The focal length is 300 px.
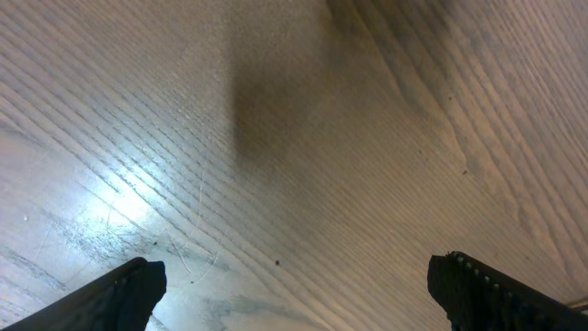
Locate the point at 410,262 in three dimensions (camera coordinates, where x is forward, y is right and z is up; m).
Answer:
(0.257, 0.099, -0.084)

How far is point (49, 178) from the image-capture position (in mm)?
184

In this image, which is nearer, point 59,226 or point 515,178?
point 59,226

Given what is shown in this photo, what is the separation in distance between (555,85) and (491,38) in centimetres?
8.0

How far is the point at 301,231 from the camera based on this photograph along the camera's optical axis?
229mm

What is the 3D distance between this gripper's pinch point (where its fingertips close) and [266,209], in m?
0.126

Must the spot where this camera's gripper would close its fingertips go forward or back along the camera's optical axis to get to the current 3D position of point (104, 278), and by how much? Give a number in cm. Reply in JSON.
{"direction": "back", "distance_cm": 2.1}

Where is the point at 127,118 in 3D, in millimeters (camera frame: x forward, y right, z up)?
(187, -107, 30)

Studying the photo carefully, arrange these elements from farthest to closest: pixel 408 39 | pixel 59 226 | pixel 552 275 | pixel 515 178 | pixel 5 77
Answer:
pixel 552 275, pixel 515 178, pixel 408 39, pixel 59 226, pixel 5 77

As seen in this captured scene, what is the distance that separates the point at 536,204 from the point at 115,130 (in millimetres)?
355

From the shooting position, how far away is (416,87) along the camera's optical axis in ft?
0.744

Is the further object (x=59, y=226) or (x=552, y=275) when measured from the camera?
(x=552, y=275)

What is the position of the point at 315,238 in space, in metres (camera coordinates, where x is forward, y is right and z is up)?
(0.233, 0.015, -0.057)

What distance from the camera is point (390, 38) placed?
0.215 metres

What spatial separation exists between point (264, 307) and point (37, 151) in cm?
18.7

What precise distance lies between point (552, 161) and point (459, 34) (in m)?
0.153

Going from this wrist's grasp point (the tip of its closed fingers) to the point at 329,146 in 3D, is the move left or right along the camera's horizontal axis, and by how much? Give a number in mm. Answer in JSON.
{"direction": "right", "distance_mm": 25}

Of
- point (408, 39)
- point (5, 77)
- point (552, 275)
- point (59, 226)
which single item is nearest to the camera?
point (5, 77)

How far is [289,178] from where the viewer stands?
8.61 inches

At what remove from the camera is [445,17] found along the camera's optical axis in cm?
22.1

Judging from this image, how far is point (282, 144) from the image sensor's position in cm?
21.3

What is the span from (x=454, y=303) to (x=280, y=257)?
0.160 m

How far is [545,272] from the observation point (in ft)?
0.974

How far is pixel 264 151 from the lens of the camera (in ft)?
0.690

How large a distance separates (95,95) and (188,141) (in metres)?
0.061

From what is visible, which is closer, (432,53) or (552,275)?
(432,53)

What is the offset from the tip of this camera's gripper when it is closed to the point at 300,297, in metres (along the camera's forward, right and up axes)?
(0.145, 0.005, -0.072)
